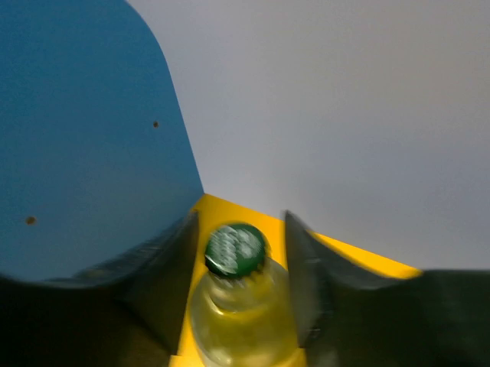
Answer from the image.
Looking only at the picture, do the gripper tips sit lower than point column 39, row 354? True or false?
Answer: False.
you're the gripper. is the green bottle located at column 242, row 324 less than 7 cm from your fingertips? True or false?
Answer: True.
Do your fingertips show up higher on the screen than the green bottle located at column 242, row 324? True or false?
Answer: True.
